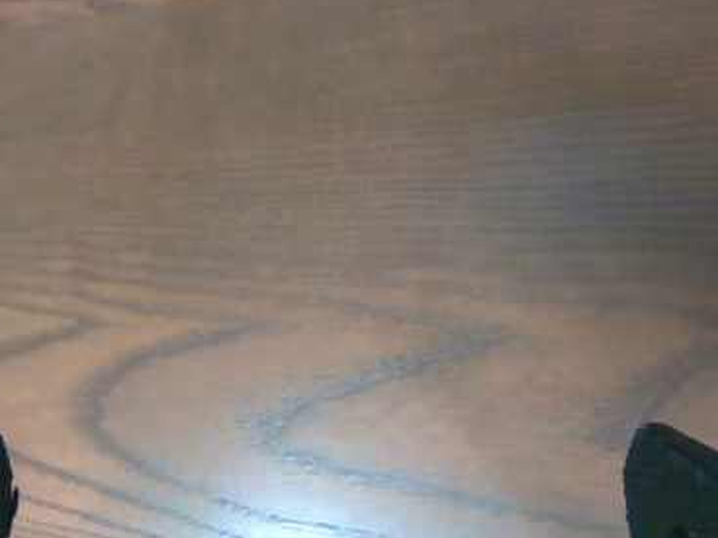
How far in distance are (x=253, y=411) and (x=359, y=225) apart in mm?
94

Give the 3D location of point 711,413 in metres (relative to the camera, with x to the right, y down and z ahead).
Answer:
(0.122, 0.050, 0.232)

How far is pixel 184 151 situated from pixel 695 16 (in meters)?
0.23

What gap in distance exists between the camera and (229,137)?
1.020ft

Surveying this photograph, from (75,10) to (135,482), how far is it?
0.27 meters

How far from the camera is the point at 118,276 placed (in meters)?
0.31

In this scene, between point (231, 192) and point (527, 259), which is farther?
point (231, 192)

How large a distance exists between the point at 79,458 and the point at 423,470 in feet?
0.55

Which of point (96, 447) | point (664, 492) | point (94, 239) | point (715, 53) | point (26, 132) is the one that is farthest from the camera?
point (26, 132)

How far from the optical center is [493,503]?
245 millimetres

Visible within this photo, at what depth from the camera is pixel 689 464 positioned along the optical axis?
0.277 feet

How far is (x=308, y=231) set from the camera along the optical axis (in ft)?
0.95

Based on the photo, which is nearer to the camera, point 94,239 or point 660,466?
point 660,466

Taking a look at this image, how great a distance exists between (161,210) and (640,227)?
217mm

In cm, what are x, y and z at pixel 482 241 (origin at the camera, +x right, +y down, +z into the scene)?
(5.0, -1.1, 26.6)

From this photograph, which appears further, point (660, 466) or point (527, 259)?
point (527, 259)

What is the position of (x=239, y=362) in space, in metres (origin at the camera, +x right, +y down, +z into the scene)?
(-0.054, 0.042, 0.285)

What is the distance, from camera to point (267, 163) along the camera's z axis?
302 mm

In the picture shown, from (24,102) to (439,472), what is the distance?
12.13 inches

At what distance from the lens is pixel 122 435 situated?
11.59 inches

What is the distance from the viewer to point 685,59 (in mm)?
258

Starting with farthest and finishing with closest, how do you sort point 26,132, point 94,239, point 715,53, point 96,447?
point 26,132 → point 94,239 → point 96,447 → point 715,53

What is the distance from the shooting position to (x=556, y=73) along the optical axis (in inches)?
10.67
